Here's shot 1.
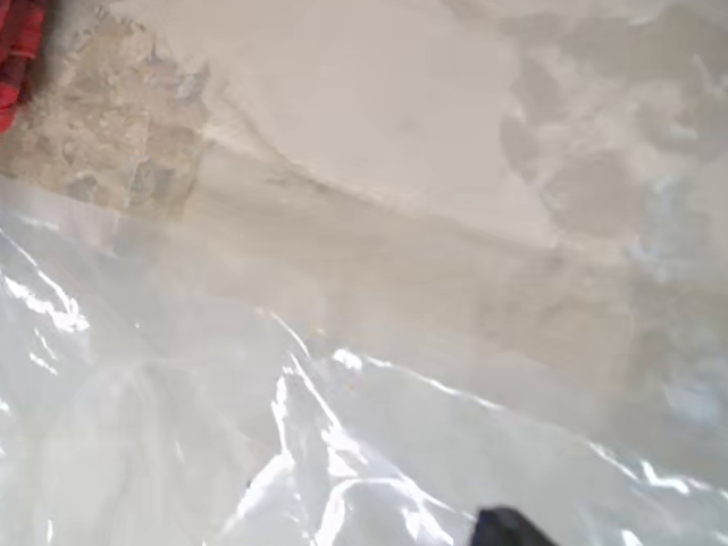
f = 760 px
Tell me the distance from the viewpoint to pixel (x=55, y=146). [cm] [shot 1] 27.4
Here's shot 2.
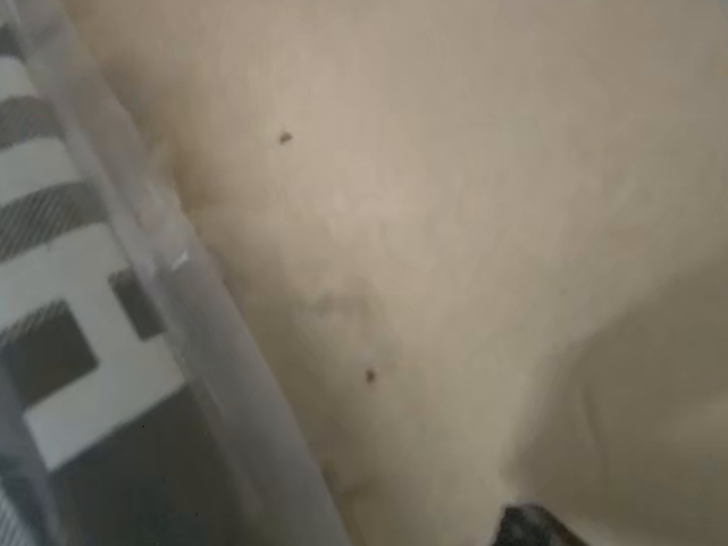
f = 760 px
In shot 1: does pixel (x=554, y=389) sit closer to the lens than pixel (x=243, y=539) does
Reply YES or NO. YES
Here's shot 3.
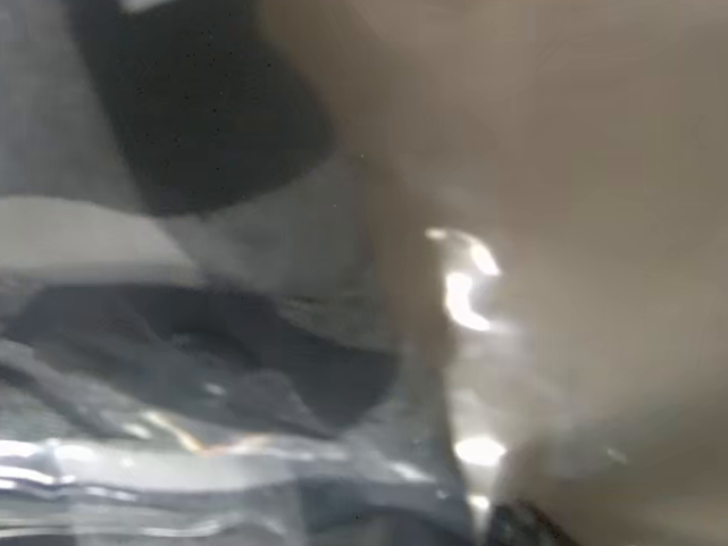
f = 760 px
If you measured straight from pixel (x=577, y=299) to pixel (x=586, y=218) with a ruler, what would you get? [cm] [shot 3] 0.9
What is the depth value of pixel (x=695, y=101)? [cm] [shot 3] 9.1
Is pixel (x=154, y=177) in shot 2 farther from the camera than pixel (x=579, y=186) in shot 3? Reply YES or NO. YES
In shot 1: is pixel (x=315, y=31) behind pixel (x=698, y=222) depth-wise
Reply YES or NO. YES
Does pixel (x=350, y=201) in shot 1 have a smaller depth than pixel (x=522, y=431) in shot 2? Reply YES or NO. NO
